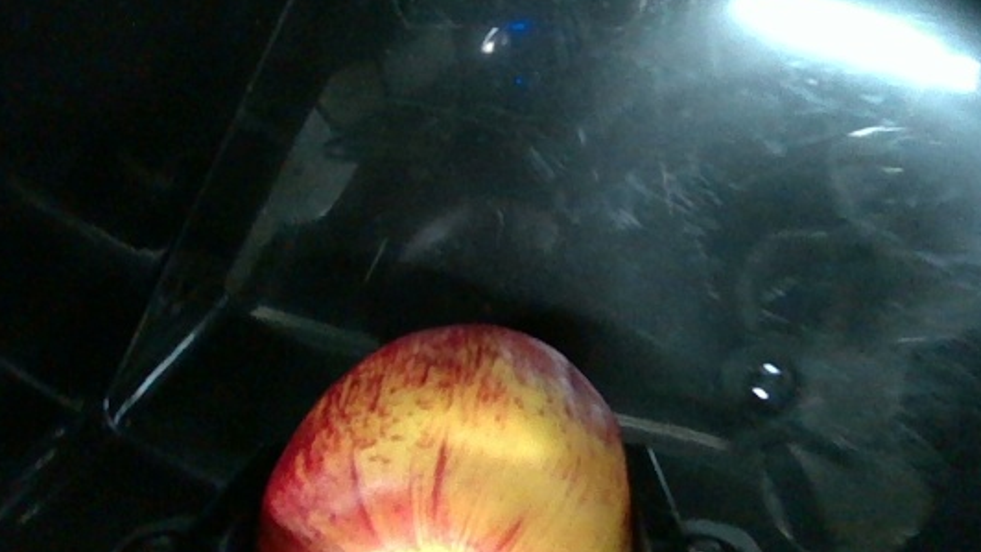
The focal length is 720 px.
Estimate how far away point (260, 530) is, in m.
0.128
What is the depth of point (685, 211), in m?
0.172
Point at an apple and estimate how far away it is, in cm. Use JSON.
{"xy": [449, 490], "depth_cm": 11.6}
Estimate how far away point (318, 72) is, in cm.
16.5
